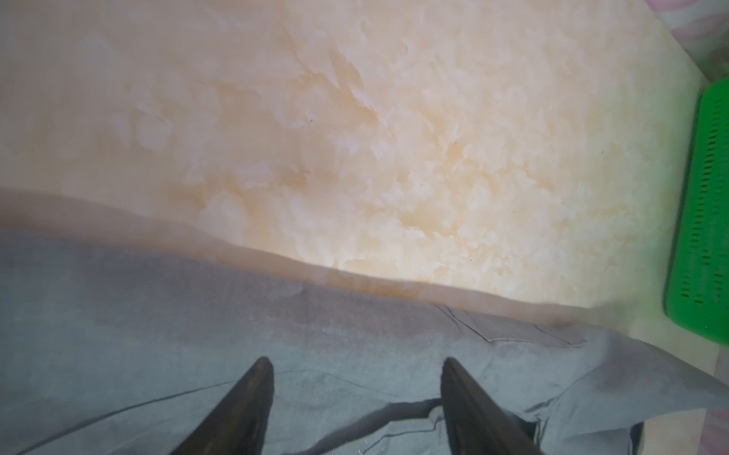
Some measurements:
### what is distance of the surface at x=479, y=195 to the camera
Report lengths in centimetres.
21.1

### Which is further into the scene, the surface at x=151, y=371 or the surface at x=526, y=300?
surface at x=526, y=300

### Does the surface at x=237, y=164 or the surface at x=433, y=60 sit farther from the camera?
surface at x=433, y=60

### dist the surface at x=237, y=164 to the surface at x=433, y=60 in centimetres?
15.5

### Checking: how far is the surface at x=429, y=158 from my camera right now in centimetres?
19.1

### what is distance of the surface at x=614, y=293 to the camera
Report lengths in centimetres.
29.6

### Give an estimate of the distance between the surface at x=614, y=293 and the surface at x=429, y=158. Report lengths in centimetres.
29.4

